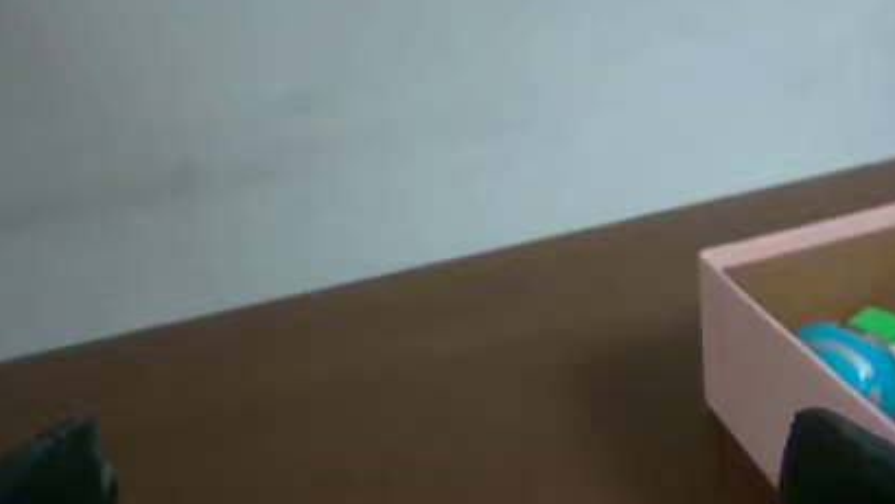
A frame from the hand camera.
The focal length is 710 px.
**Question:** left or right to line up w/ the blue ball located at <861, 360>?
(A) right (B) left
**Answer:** A

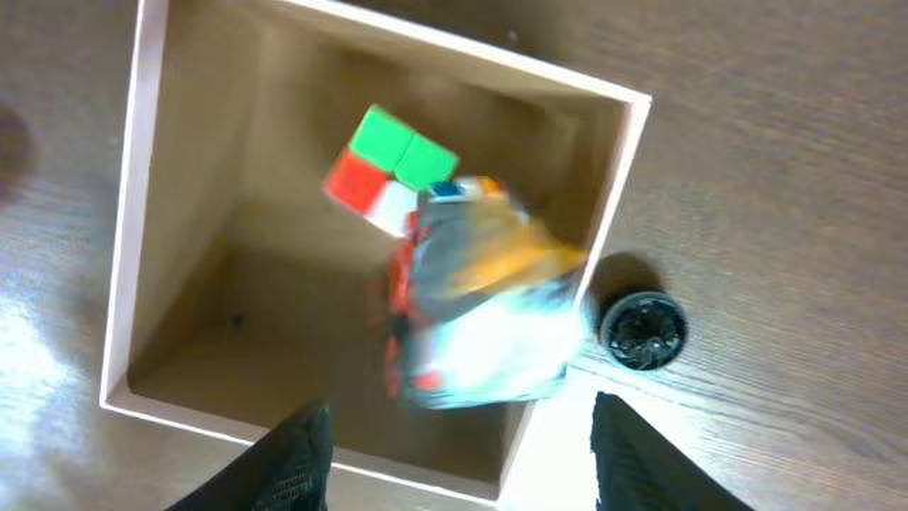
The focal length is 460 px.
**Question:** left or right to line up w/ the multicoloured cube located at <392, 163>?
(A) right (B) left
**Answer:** B

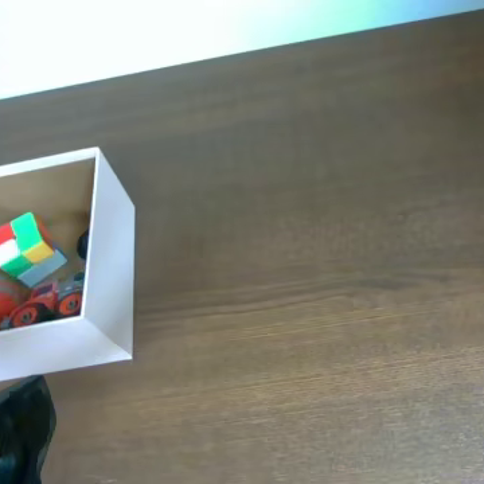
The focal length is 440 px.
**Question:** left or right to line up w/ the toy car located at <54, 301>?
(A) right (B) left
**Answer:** B

